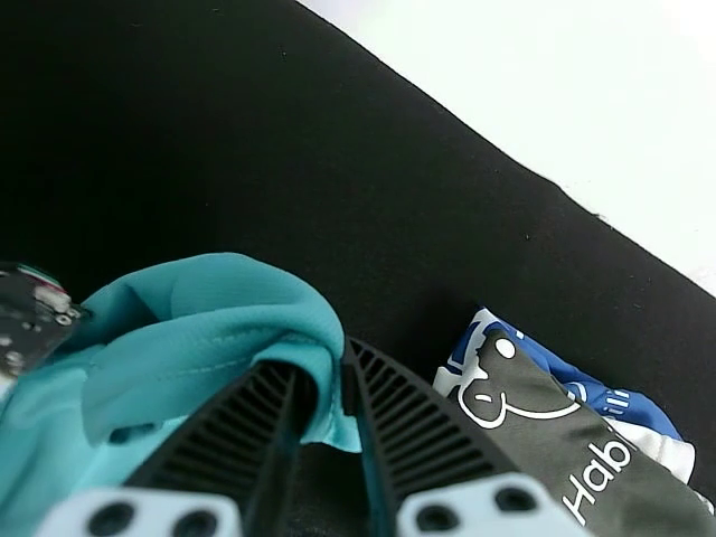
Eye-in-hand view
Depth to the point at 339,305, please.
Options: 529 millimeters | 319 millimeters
319 millimeters
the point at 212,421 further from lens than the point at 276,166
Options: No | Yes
No
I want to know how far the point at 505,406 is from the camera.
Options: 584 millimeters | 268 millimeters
268 millimeters
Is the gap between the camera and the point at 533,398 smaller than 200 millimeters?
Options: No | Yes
No
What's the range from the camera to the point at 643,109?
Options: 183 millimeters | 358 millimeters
358 millimeters
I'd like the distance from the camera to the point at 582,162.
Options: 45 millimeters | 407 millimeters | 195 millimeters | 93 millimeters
407 millimeters
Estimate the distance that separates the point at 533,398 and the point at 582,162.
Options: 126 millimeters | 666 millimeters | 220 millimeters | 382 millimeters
220 millimeters
